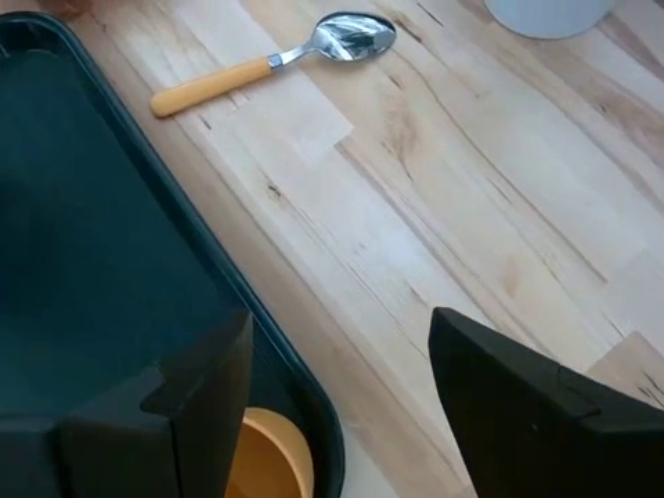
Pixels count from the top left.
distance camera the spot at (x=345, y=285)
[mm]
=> 301 mm.
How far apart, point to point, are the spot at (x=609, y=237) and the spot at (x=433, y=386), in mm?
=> 148 mm.
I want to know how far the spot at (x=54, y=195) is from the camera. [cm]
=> 32.4 cm.
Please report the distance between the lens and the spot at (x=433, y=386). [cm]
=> 28.4 cm.
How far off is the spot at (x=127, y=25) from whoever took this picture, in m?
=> 0.357 m.
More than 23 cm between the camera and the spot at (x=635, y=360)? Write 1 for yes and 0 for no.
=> 1
